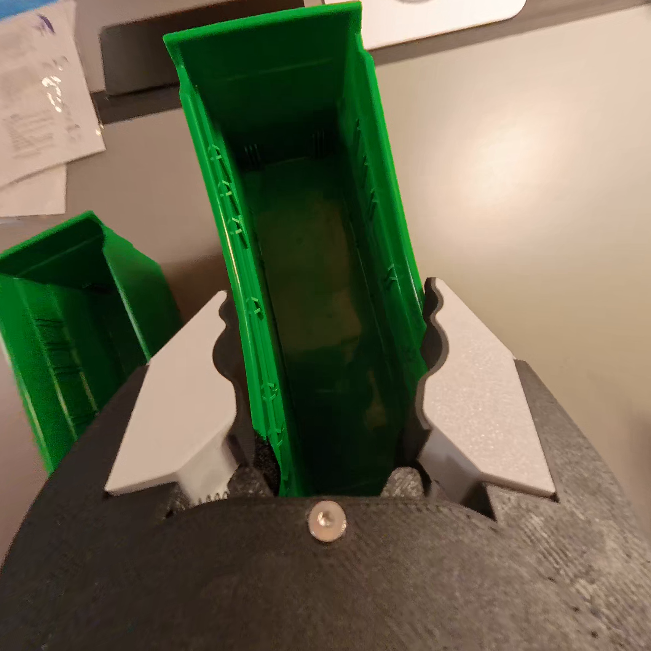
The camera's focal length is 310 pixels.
The camera depth at the point at (554, 91) is 33 centimetres.
Out of the point at (27, 291) and the point at (22, 490), the one further from the camera is the point at (22, 490).
The photo places the point at (171, 377) at a depth of 8 centimetres.
